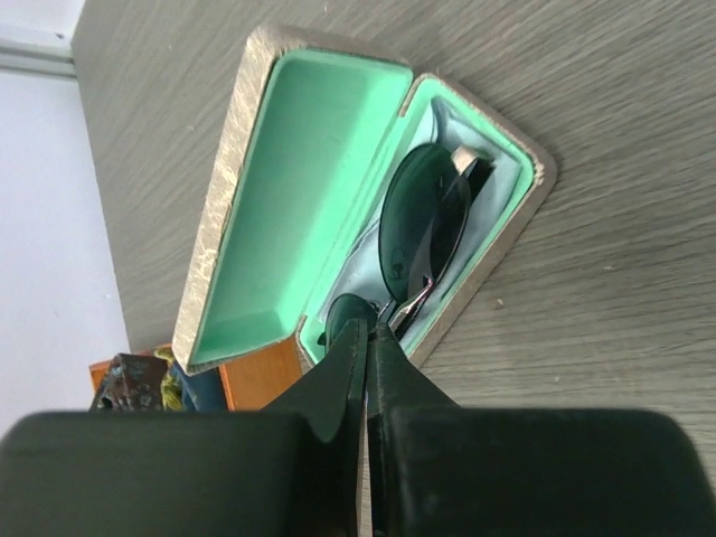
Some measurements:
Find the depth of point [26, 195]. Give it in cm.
60.1 centimeters

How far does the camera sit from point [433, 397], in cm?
8.6 centimeters

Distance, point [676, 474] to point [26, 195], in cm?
72.0 centimeters

